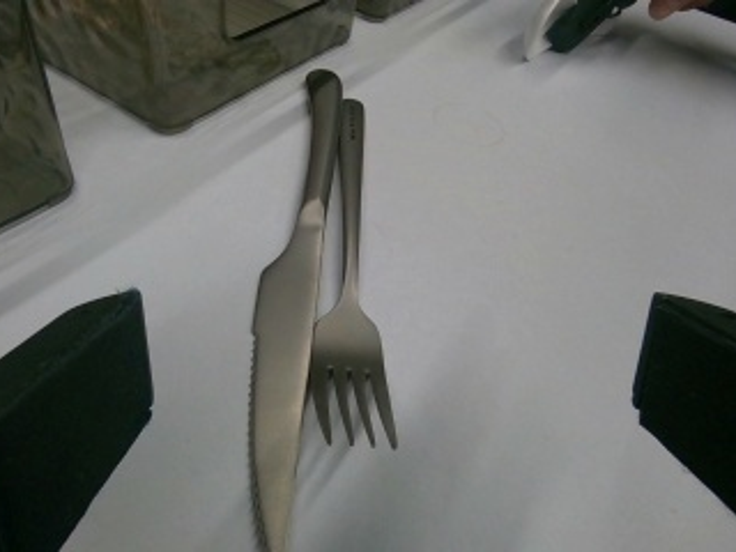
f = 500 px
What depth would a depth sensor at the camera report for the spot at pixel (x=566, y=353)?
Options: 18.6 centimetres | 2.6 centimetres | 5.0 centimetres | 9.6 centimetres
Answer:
18.6 centimetres
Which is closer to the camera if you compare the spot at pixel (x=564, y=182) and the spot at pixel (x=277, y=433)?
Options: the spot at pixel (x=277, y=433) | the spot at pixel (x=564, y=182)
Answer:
the spot at pixel (x=277, y=433)
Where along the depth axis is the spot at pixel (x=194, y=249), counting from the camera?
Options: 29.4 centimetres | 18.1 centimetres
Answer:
18.1 centimetres
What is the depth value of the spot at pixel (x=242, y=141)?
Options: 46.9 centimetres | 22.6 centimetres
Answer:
22.6 centimetres
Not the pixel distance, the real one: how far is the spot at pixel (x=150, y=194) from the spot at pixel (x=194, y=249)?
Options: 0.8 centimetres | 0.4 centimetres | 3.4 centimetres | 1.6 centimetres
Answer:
3.4 centimetres
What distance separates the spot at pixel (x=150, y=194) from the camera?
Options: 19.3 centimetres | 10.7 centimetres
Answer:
19.3 centimetres
